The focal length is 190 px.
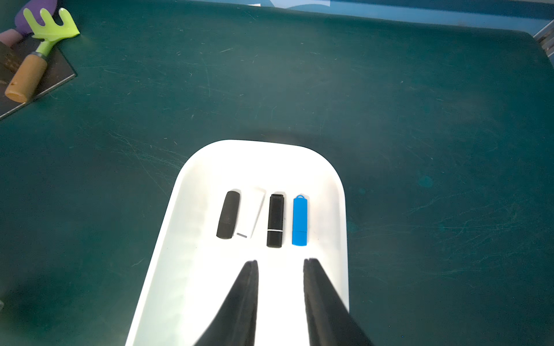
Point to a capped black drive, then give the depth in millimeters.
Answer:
(275, 220), 236 millimeters

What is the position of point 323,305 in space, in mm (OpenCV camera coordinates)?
(16, 44, 65)

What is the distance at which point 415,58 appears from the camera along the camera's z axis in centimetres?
35.9

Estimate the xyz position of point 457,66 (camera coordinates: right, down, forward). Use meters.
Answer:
(0.330, -0.169, 0.351)

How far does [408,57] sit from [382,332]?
40.6cm

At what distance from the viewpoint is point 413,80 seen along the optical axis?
0.337 metres

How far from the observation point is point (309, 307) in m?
0.088

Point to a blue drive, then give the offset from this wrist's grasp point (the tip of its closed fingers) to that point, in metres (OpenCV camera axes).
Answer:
(299, 220), offset (0.028, 0.011, 0.143)

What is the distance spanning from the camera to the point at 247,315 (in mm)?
68

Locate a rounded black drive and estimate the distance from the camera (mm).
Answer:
(228,214), 236 mm

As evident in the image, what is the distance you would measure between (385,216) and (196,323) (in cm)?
24.4

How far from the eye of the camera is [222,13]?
41.2 cm

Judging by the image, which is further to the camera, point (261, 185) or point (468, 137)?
point (468, 137)

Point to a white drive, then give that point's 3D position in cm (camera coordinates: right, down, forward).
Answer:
[250,214], at (-3.2, 5.6, 24.3)

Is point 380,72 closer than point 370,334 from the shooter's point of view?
No

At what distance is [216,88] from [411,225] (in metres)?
0.342

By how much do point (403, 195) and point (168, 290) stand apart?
0.290 metres

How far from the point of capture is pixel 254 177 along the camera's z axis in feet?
0.818

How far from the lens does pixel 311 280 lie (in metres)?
0.080

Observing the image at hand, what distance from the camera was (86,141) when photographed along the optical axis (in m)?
0.288

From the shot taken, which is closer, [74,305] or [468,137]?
[74,305]
